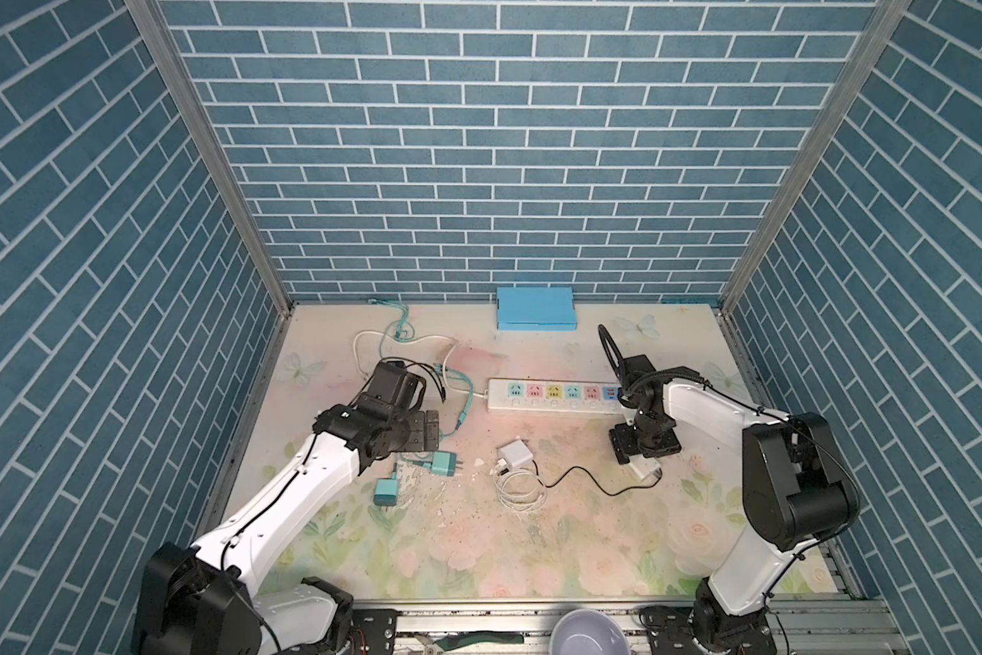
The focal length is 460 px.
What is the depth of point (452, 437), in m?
0.989
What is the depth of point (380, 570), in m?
0.819
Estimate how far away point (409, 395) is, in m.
0.671
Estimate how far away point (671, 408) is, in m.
0.684
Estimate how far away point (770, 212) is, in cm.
105.6
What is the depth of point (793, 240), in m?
1.026
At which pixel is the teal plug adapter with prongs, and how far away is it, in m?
(445, 462), 0.923 m
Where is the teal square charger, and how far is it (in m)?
(385, 491), 0.886 m
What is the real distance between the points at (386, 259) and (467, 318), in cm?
25.2
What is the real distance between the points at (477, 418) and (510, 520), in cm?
23.6
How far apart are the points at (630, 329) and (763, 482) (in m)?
0.726
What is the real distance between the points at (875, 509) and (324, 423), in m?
0.924
